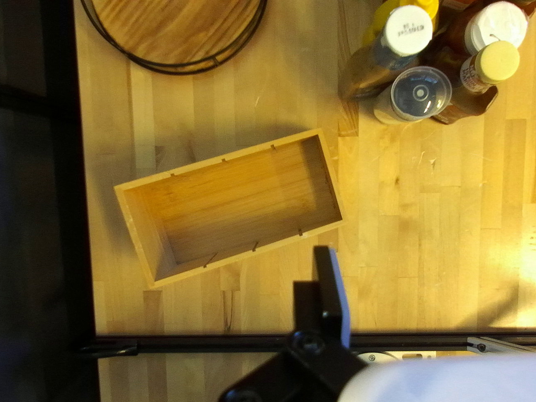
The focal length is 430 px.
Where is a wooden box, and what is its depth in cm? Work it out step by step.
Location: (229, 198)
Endpoints: (132, 239), (329, 171)
Span in the image = √((329 - 132)² + (239 - 171)²) = 208 px
Real span ≈ 26.7 cm
Depth = focal length · real span / span in the image = 430 · 26.7 / 208 = 55.2 cm
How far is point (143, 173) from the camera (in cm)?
60.8
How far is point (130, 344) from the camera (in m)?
0.62
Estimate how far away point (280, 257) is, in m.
0.62
